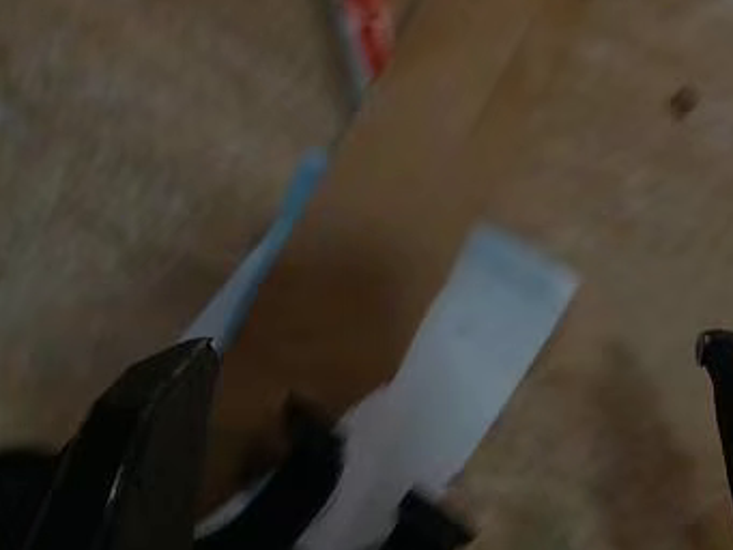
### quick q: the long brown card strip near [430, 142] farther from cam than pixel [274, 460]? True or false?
True

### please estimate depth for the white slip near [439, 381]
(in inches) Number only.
5.5

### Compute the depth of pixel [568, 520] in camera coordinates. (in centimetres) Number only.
12.9

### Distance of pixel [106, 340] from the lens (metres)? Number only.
0.148

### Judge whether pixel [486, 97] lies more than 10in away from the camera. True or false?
False

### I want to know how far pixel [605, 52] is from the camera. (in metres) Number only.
0.173

